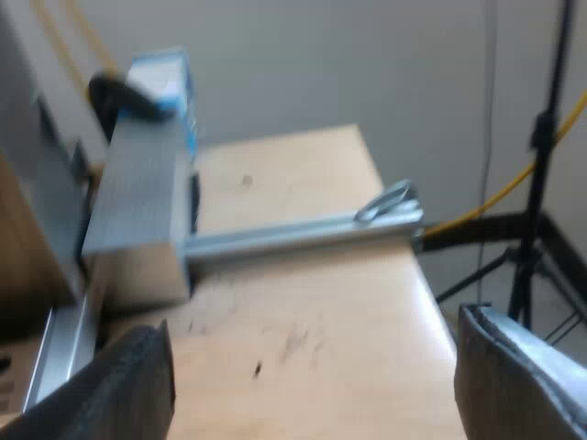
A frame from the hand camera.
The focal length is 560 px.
Q1. what is distance of the spot at pixel (90, 38) to the camera
(in inches) No need to be exact. Number only.
A1. 46

Q2. Checking: how far is the stand at (541, 183) from my camera right now? (in inches) No need to be exact. Number only.
A2. 36

Q3. What is the depth value of the spot at pixel (172, 192)? (in inches) No need to be exact. Number only.
A3. 22

Q4. How far off is the spot at pixel (33, 193) from whoever took this picture? (in inches) No need to be exact. Number only.
A4. 17

